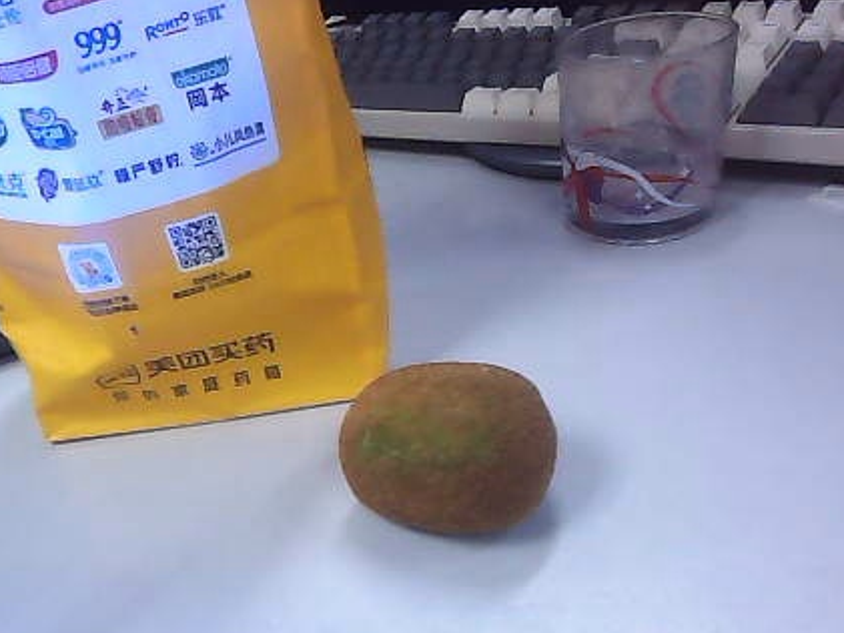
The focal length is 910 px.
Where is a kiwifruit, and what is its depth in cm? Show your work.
Position in the image: (452, 447)
Endpoints: (337, 448), (558, 448)
Span in pixels = 558 − 337 = 221 px
Actual span ≈ 7.1 cm
Depth = focal length × actual span / span in pixels = 910 × 7.1 / 221 = 29.2 cm
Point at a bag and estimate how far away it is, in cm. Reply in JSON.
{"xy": [125, 169], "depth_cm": 30.6}
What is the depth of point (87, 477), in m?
0.380
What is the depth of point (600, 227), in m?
0.458
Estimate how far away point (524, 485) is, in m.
0.286
